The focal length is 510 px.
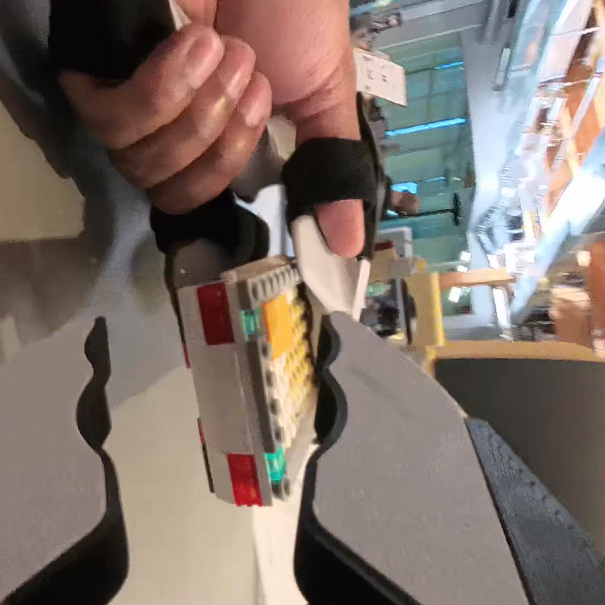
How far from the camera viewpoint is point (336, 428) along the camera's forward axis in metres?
0.091

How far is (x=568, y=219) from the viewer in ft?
16.634

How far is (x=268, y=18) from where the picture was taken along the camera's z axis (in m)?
0.173

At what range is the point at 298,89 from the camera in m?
0.188

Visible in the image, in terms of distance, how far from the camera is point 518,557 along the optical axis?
0.071 m

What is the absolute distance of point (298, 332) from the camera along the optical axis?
0.186 metres

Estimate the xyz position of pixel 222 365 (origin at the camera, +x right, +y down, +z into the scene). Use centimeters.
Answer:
(-2.4, 1.9, 14.2)

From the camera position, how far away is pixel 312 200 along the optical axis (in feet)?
0.658

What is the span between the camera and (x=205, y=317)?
141 millimetres

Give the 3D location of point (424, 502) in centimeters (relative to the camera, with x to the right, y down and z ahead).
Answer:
(1.7, 3.0, 7.7)

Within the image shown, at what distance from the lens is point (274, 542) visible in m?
0.419
